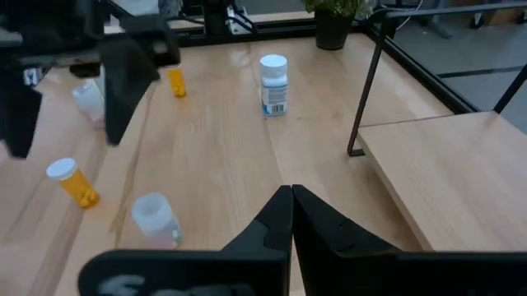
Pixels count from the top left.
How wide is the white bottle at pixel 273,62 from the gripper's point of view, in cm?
Roughly 3.7 centimeters.
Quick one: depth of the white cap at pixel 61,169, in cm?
It's 27.0 centimeters away.
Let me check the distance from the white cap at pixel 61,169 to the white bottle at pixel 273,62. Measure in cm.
~28.9 centimeters
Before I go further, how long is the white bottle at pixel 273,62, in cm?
Somewhere around 9.1 centimeters.
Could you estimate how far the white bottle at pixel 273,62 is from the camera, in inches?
Roughly 15.1 inches from the viewpoint.
